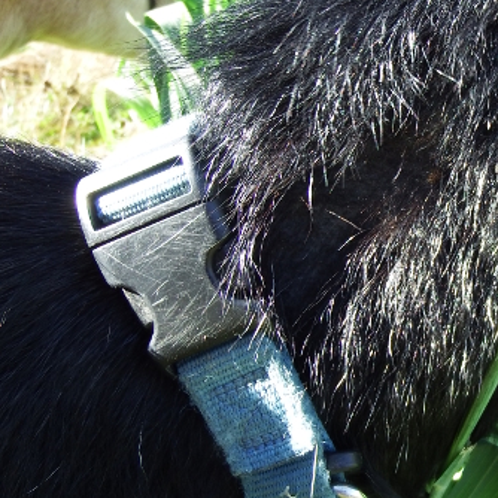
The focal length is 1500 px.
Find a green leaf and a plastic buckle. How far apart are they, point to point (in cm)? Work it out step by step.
Green leaf: at (489, 383), depth ≈ 41.3 cm
Plastic buckle: at (163, 242), depth ≈ 39.9 cm
Gap in the image plane ≈ 9.7 cm
Depth gap = 41.3 - 39.9 = 1.4 cm
Total distance = √(gap in the image plane² + depth gap²) = √(9.7² + 1.4²) = 9.8 cm
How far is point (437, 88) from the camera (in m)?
0.401
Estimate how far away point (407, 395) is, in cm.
40.9
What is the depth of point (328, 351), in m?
0.410
